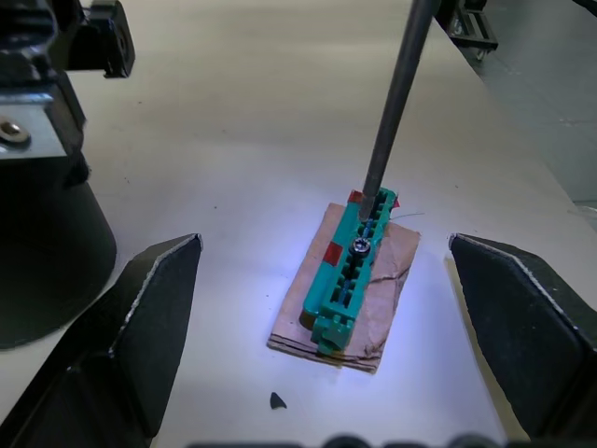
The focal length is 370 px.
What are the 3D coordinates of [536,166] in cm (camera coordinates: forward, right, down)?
(14.4, 9.6, -2.2)

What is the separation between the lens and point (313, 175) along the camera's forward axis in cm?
13.7

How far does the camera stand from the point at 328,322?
85 millimetres

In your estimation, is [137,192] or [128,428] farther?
[137,192]

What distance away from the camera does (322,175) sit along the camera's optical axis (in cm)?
13.7

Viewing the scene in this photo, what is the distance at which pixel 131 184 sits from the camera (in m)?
0.13

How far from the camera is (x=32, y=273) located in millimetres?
78

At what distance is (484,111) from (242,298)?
0.15 metres

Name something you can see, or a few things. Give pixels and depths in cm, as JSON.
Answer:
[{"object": "green-and-tan block", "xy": [348, 276], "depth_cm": 9.7}]

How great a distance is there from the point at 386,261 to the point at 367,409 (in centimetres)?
4.0

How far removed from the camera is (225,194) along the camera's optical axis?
12.9 cm

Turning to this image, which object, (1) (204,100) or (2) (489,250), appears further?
(1) (204,100)

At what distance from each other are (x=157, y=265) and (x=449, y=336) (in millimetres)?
77

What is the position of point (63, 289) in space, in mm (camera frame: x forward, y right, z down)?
(87, -56, 16)

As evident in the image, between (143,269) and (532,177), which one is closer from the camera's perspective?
(143,269)

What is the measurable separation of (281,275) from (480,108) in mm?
134

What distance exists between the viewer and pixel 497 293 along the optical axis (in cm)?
7.7

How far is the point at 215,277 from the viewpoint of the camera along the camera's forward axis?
0.355ft
